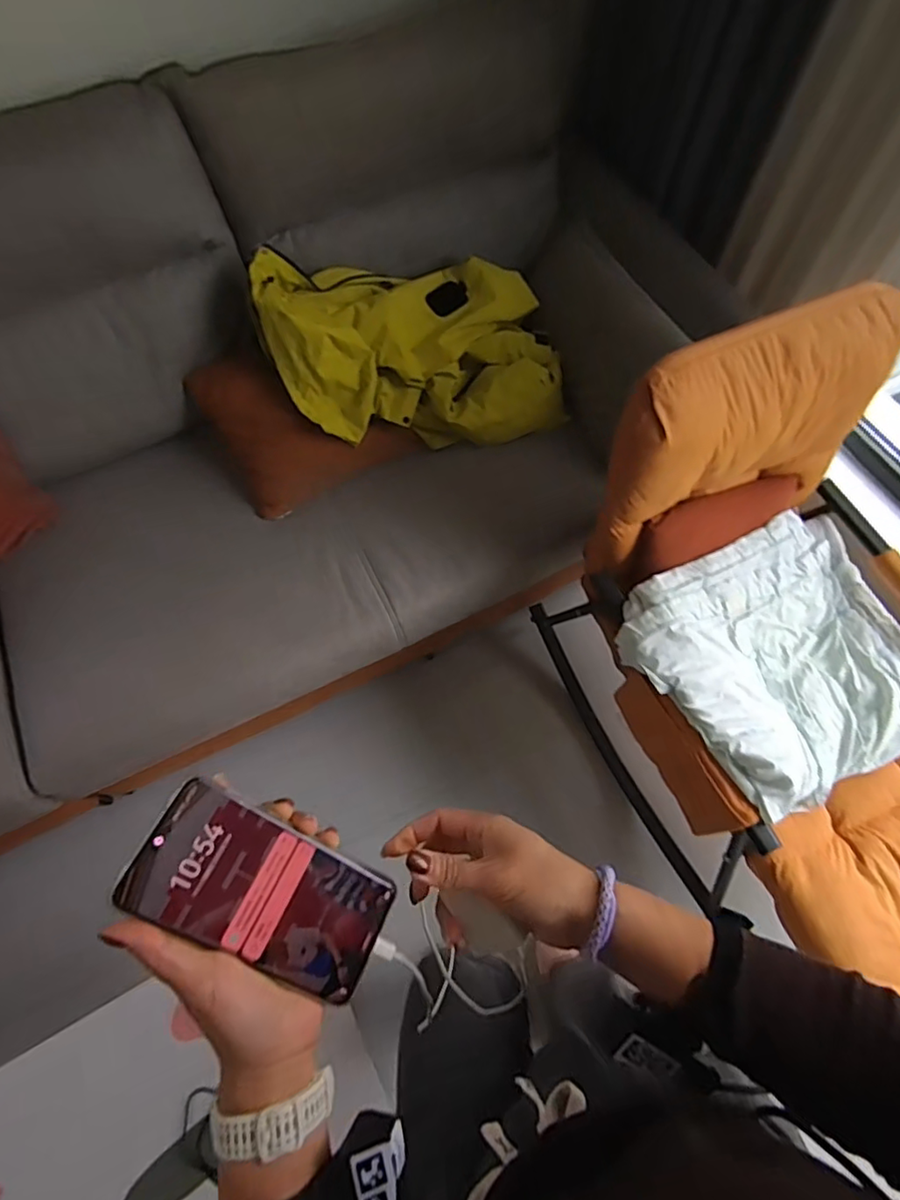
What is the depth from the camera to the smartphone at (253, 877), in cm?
35.3
